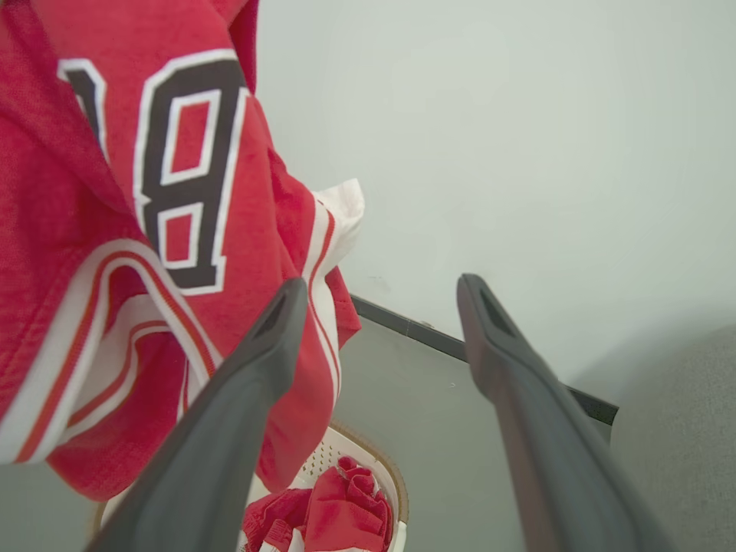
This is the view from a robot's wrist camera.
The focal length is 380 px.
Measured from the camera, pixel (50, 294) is 10.1 centimetres away.
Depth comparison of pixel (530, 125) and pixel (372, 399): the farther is pixel (372, 399).
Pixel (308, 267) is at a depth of 14.1 centimetres.
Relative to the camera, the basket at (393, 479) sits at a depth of 41.7 centimetres.
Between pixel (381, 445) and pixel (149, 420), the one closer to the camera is pixel (149, 420).
